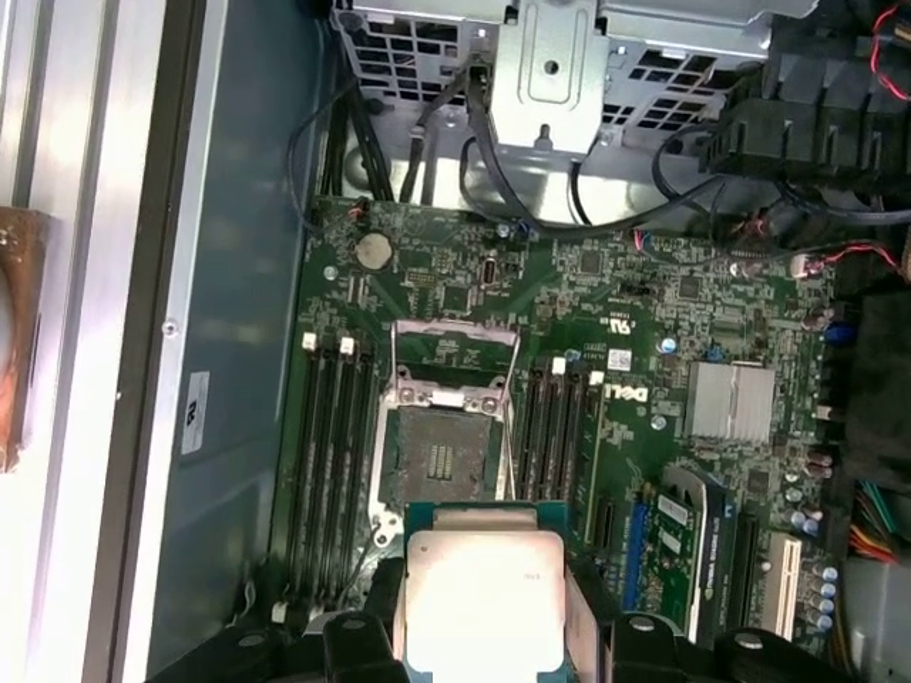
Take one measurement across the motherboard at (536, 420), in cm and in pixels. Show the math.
True span ~ 30.3 cm
Edges: (288, 397), (817, 447)
Span in the image = sqrt((817 - 288)**2 + (447 - 397)**2) = 531 px
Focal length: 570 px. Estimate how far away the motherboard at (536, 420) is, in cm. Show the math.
Depth = focal length * true span / span in the image = 570 * 30.3 / 531 = 32.5 cm
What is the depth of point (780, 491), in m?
0.320
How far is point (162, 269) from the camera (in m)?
0.169
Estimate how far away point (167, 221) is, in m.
0.169
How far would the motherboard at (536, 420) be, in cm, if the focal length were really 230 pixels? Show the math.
Depth = focal length * true span / span in the image = 230 * 30.3 / 531 = 13.1 cm
